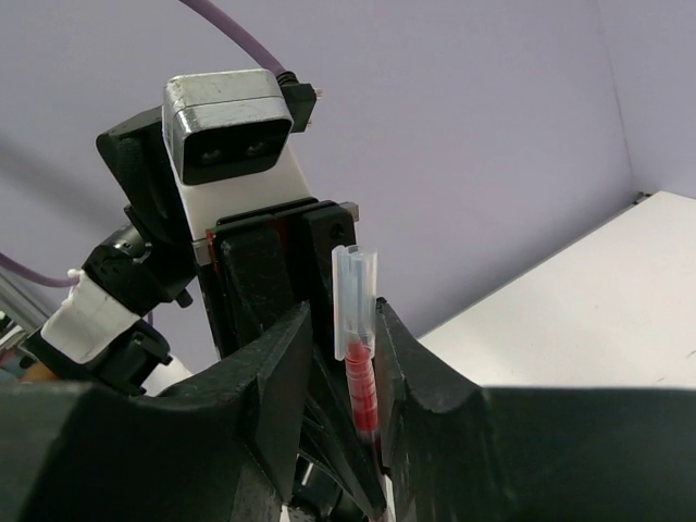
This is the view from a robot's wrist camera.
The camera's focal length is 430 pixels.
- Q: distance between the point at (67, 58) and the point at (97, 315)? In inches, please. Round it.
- 15 inches
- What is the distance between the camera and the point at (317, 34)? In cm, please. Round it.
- 61 centimeters
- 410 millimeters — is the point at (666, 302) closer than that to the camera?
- nope
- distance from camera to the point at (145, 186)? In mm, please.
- 237 millimeters
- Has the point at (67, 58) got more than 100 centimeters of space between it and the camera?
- nope
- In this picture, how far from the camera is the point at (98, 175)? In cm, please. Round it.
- 60 centimeters
